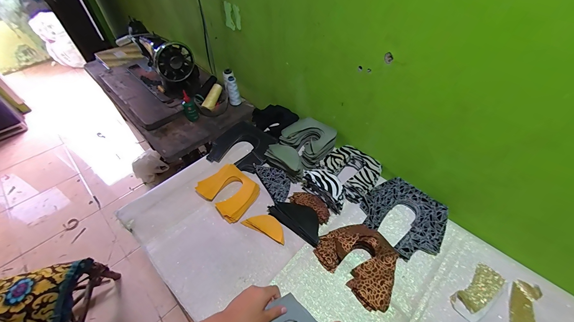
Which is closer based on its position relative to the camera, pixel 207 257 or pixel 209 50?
pixel 207 257

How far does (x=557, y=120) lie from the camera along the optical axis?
1.295 ft

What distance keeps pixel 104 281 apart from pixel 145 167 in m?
0.68

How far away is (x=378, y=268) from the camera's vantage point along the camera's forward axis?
0.54m

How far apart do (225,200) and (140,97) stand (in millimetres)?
661

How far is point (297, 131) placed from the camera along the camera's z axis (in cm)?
80.7

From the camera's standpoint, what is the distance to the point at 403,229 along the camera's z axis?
24.90 inches

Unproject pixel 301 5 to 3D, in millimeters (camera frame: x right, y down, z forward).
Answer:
(39, -410, 649)

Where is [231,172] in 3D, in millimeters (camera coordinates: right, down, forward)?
(-166, 35, 730)

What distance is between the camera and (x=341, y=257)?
564 mm

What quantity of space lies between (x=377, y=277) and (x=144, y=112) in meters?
0.96

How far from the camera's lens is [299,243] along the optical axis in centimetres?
61.6

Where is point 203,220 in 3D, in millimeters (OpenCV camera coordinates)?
(-225, 161, 659)

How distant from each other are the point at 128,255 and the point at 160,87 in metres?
0.93

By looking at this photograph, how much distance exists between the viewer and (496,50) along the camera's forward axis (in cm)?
39.5

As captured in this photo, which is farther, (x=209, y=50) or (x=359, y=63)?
(x=209, y=50)

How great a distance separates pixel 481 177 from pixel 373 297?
0.35 metres

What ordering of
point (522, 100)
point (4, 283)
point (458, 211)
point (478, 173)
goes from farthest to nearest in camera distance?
1. point (4, 283)
2. point (458, 211)
3. point (478, 173)
4. point (522, 100)

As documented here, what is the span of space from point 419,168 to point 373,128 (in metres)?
0.16

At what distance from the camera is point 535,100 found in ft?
1.30

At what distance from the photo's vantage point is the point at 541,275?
21.35 inches

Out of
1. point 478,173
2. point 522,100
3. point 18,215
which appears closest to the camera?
point 522,100

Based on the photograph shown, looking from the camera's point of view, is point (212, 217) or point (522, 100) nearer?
point (522, 100)
